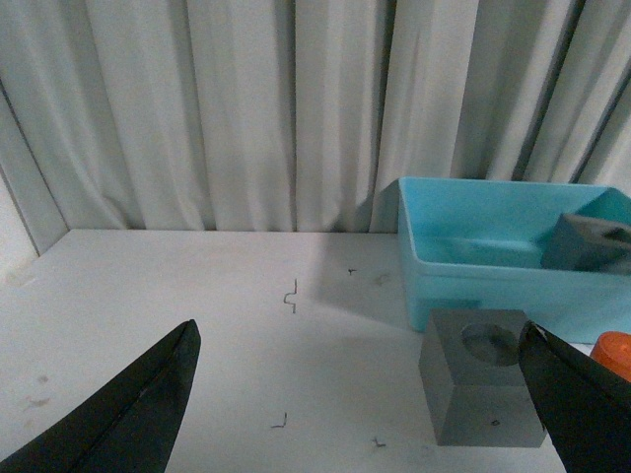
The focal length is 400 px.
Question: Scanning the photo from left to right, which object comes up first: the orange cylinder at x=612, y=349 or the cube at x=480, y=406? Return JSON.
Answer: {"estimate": "the cube"}

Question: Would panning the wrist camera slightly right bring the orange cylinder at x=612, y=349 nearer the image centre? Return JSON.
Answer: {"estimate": "yes"}

